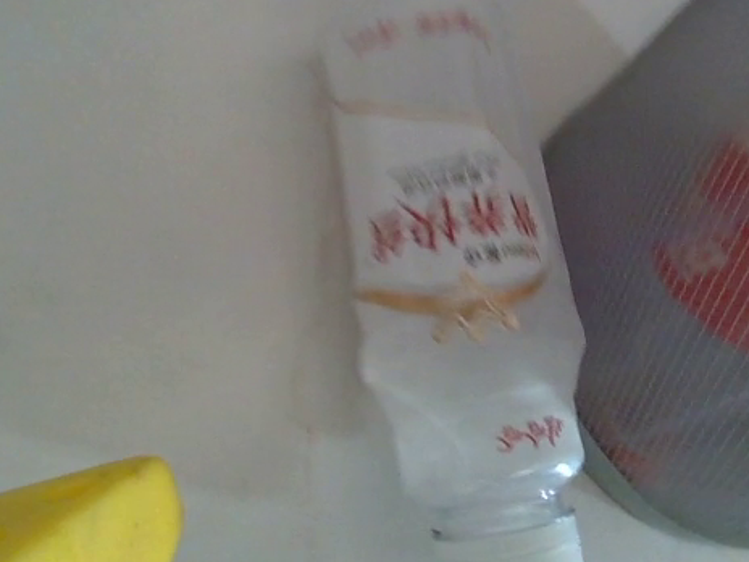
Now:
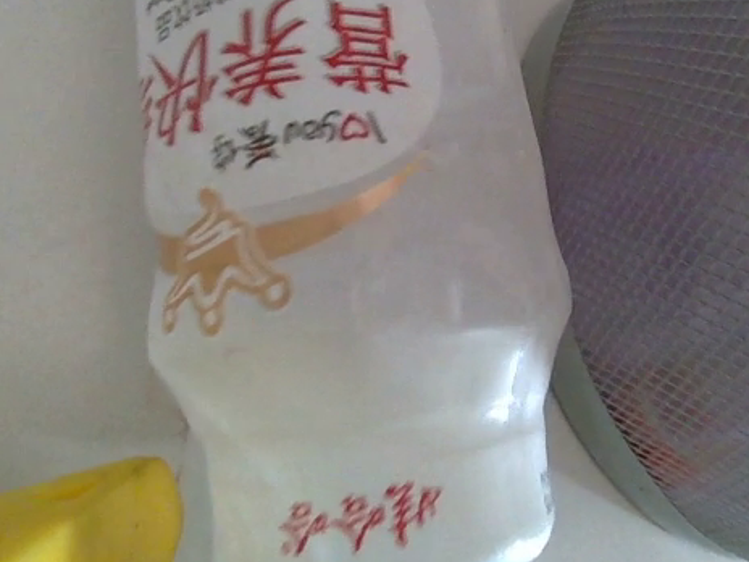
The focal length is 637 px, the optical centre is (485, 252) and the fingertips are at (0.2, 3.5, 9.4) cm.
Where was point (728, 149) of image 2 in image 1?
[637, 242]
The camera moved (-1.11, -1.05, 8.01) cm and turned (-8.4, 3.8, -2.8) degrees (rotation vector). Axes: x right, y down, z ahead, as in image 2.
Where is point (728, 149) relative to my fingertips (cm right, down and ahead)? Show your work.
Same point in image 1: (637, 242)
Lens distortion: small
With the camera's turn undone = (637, 242) rotated by (8.4, -3.8, 2.8) degrees = (597, 155)
Parallax in x = 597 − 728 = -131 px
Pixels from centre = 597 − 485 = 112 px
Depth = (focal length × move right − pixels from centre × move ahead) / parallax = (637 × (-1.11) − 112 × 8.01) / (-131) = (-707.07 − 897.12) / (-131) = -1604.19 / (-131) = 12.2 cm
Right of the camera = (x − centre x) × depth / focal length = (728 − 485) × 12.2 / 637 = 4.7 cm
Down from the camera = (y − centre y) × depth / focal length = (149 − 252) × 12.2 / 637 = -2.0 cm
Offset = (right, down, depth) − fingertips = (4.7, -2.0, 12.2) − (0.2, 3.5, 9.4) = (4.5, -5.5, 2.8) cm
Between the fingers? no
